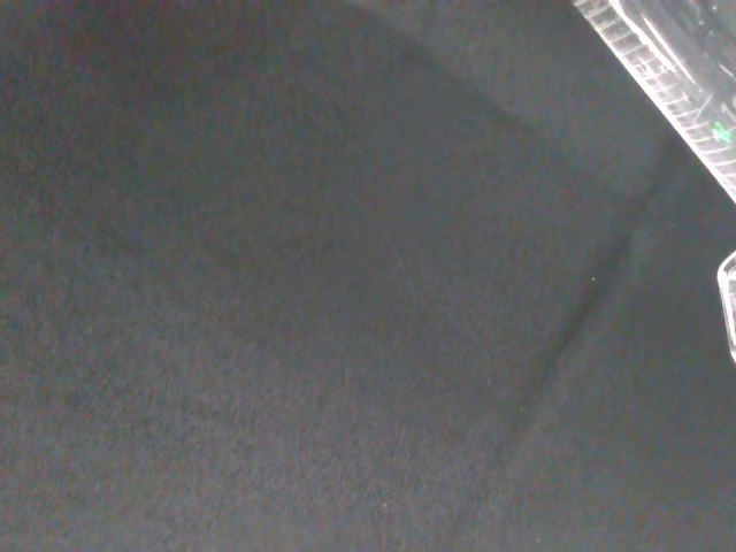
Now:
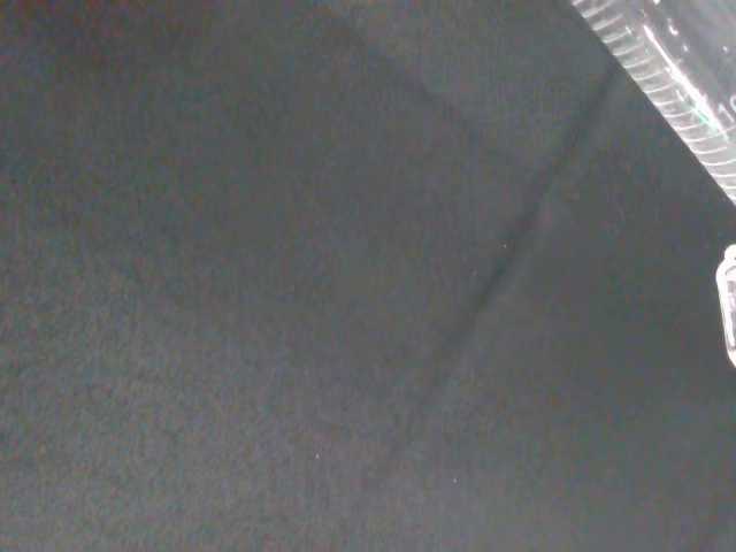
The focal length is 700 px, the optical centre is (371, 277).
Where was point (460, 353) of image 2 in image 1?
[543, 396]
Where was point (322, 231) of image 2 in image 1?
[389, 261]
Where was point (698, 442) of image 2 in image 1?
out of view
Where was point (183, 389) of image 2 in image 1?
[242, 426]
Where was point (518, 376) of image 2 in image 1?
[609, 424]
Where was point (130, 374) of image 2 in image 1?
[188, 409]
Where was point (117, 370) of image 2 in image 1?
[176, 405]
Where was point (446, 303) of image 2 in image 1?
[526, 340]
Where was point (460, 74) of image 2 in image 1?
[539, 92]
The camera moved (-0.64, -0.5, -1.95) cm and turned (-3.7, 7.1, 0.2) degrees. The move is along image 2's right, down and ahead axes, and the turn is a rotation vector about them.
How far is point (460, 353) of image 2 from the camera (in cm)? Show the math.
Same point in image 1: (543, 396)
Lens distortion: small
With the camera's turn undone = (543, 396) rotated by (3.7, -7.1, -0.2) degrees = (453, 347)
Disparity in x = 453 - 460 = -7 px, too small to triangulate
Depth ≈ 32.6 cm
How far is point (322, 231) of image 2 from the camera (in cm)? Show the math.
Same point in image 1: (389, 261)
Lens distortion: small
With the camera's turn undone = (389, 261) rotated by (3.7, -7.1, -0.2) degrees = (302, 215)
Disparity in x = 302 - 322 = -20 px
Pixels from centre = 302 - 371 = -69 px
Depth = (focal length · move right - pixels from centre · move ahead) / disparity = (700 · (-0.64) - (-69) · (-1.95)) / (-20) = (-448 - 134.55) / (-20) = -582.55 / (-20) = 29.1 cm
